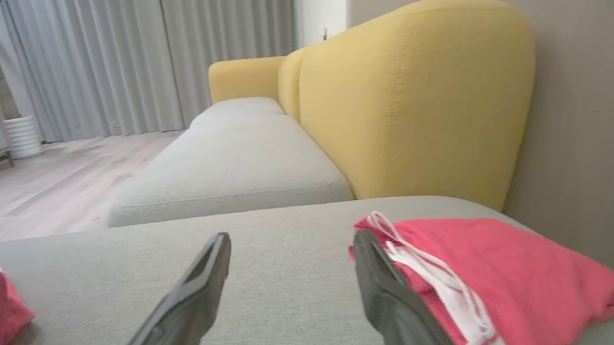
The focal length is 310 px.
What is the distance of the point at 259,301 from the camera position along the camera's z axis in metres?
0.261

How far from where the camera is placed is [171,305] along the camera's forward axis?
73 millimetres

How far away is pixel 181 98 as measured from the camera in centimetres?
364.0

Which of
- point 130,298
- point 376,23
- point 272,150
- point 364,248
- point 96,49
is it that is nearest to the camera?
point 364,248

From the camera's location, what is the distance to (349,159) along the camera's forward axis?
2.601ft

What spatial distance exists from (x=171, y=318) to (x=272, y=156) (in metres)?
0.779

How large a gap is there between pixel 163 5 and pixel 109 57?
2.662 feet

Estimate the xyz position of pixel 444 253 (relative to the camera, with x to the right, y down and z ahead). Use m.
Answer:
(0.131, 0.077, 0.291)

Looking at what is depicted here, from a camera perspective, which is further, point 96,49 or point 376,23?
point 96,49

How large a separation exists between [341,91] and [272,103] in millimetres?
1546

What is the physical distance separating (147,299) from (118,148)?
3.110 metres

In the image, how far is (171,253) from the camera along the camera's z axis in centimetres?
34.3

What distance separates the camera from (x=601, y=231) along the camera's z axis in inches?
20.60

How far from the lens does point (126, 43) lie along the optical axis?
3.355 metres

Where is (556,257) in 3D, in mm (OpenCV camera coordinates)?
(237, 80, 289)

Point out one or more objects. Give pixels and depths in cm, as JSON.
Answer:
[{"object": "yellow backrest", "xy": [417, 92], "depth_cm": 59.2}]

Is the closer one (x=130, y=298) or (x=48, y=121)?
(x=130, y=298)

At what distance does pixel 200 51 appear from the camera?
3541 millimetres
